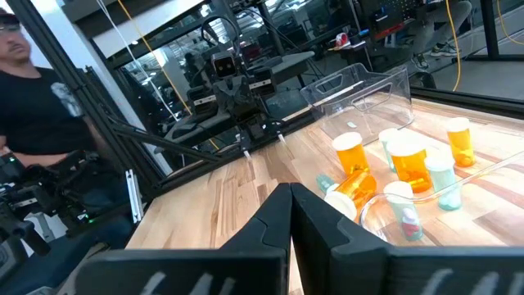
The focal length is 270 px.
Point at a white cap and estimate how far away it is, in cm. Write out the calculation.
Location: (346, 140)
Edge pixels: (332, 147), (360, 135)
Apparent size = sqrt((360 - 332)^2 + (147 - 135)^2) = 30 px
Real size ≈ 4.7 cm
Depth = focal length * real size / apparent size = 270 * 4.7 / 30 = 42.3 cm
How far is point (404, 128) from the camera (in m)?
0.502
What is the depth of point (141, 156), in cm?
75.0
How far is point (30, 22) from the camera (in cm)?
60.3
